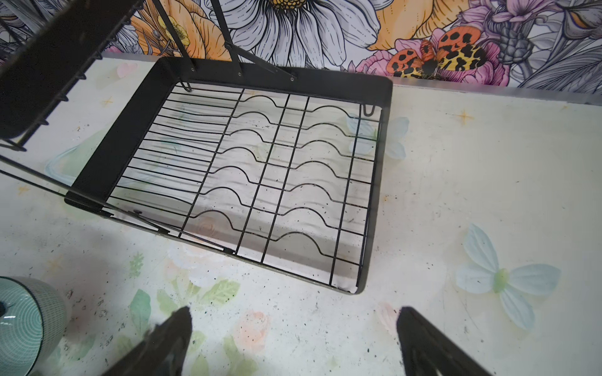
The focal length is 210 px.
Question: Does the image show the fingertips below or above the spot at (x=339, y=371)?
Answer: above

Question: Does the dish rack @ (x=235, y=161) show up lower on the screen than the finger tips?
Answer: no

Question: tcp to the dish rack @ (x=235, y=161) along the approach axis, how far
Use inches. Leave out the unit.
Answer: 10.6

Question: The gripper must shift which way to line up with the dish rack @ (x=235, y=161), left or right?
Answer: left

